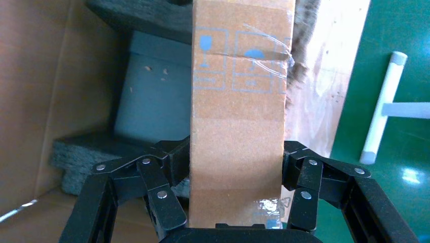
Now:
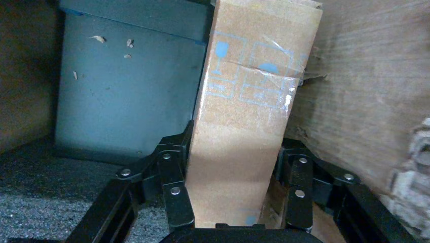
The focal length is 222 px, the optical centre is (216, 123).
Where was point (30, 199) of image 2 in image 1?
[105, 155]
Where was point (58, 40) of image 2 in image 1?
[123, 69]
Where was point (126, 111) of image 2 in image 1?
[159, 113]
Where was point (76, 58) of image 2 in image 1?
[133, 79]
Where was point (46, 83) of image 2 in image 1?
[113, 94]
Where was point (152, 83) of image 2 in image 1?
[177, 96]
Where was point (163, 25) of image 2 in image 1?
[186, 61]
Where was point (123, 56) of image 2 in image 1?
[160, 79]
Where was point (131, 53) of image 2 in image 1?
[166, 77]
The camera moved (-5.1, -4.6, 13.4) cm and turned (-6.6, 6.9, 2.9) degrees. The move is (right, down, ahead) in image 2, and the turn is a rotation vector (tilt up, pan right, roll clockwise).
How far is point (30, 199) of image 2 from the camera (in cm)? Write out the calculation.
Match in image 1: (105, 155)
Lens distortion: small
With the camera's turn undone = (105, 155) rotated by (6.6, -6.9, -2.9) degrees = (72, 137)
Parallax in y = 137 - 199 = -62 px
Pixels from centre = 137 - 123 = 14 px
Depth = (focal length * move down - pixels from centre * move ahead) / parallax = (222 * (-4.6) - 14 * 13.4) / (-62) = (-1021.2 - 187.6) / (-62) = -1208.8 / (-62) = 19.5 cm
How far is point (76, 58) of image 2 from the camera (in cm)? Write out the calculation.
Match in image 1: (133, 79)
Lens distortion: small
With the camera's turn undone = (133, 79) rotated by (6.6, -6.9, -2.9) degrees = (95, 54)
Parallax in x = 95 - 76 = 19 px
Pixels from centre = 95 - 216 = -121 px
Depth = (focal length * move right - pixels from centre * move ahead) / parallax = (222 * (-5.1) - (-121) * 13.4) / 19 = (-1132.2 - (-1621.4)) / 19 = 489.2 / 19 = 25.7 cm
